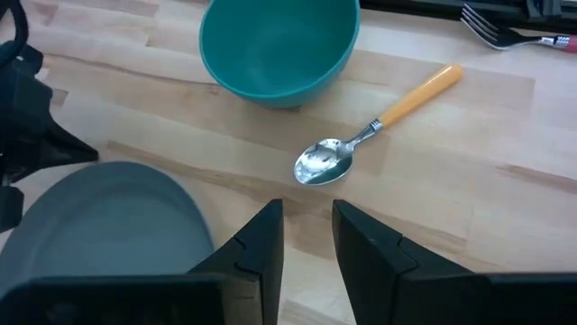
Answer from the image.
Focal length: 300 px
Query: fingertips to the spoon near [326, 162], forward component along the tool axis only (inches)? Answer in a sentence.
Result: Counting only the direction the gripper points, the spoon near [326, 162] is ahead of the jaw tips by 6.3 inches.
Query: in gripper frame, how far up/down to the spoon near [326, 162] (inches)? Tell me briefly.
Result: Go 1.6 inches down.
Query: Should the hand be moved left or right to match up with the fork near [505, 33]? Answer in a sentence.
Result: To line up with the fork near [505, 33], the gripper must shift right.
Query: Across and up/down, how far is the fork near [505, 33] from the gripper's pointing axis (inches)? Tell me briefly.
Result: You'd move 8.0 inches right and 2.9 inches up.
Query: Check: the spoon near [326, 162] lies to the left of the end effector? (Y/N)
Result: N
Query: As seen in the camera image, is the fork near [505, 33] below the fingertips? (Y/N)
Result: N.
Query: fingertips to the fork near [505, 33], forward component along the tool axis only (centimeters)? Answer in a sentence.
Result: To be level with the fork near [505, 33], the gripper must still advance 21.9 centimeters.
